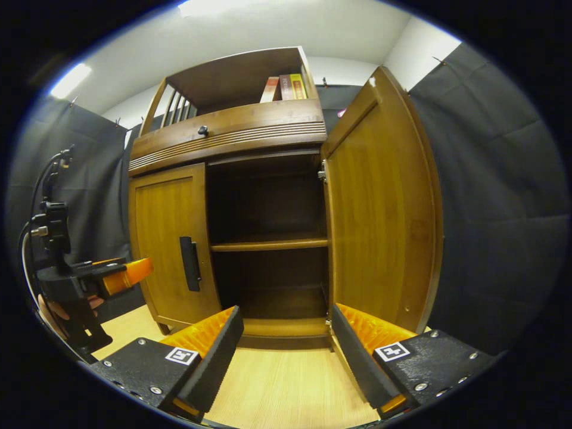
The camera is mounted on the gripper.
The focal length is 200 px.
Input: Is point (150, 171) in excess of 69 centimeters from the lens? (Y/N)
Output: N
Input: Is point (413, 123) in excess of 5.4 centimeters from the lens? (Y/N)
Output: Y
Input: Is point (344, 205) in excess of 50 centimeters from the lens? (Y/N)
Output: N
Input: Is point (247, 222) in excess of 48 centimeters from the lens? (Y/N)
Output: Y
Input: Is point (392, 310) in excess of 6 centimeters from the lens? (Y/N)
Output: Y
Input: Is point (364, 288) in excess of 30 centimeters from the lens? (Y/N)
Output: N
